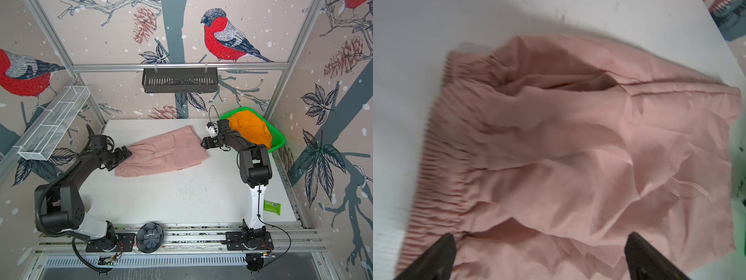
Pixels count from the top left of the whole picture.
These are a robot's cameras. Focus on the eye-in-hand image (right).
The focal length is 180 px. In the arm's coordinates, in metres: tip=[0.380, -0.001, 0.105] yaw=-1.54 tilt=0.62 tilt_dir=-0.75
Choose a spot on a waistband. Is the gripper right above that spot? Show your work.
Waistband: at (442, 164)
Spot straight below the gripper: (507, 204)
Error right in the image ~ -0.046 m
Error up in the image ~ 0.031 m
Image right, in the arm's axes = (cos(yaw), sin(yaw)) = (cos(-1.54), sin(-1.54)) = (0.031, -1.000)
Image up, in the arm's axes = (-sin(yaw), cos(yaw)) = (1.000, 0.031)
Move = error right * image right + error up * image up = -0.046 * (0.031, -1.000) + 0.031 * (1.000, 0.031) = (0.030, 0.047) m
Goal = tip + move = (0.380, -0.001) + (0.030, 0.047) = (0.410, 0.046) m
Distance to move = sqrt(0.030**2 + 0.047**2) = 0.056 m
Lined up (within 0.02 m)? 0.056 >= 0.02, so no
